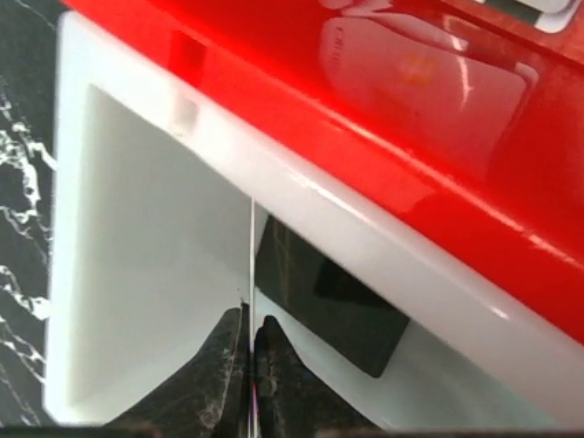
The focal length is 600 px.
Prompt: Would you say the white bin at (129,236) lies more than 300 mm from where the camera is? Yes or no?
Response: no

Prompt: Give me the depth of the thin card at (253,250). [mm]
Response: 195 mm

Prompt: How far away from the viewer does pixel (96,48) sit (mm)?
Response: 104 mm

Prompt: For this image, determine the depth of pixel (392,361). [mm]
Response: 181 mm

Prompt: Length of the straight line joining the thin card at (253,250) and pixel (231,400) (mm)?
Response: 107 mm

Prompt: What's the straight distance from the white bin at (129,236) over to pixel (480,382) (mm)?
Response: 103 mm

